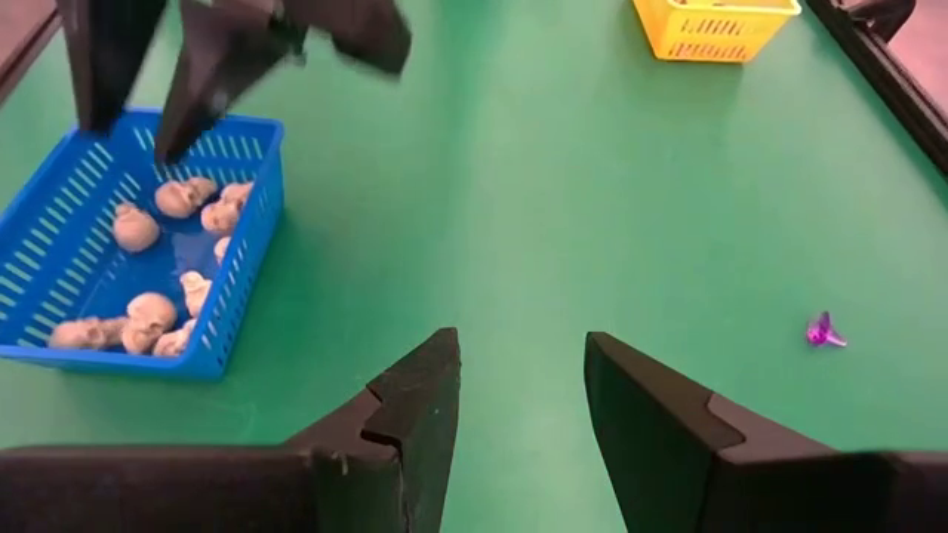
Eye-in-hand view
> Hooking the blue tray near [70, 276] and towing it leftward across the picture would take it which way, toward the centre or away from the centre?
away from the centre
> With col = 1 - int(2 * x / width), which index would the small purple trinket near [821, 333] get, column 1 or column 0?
column 0
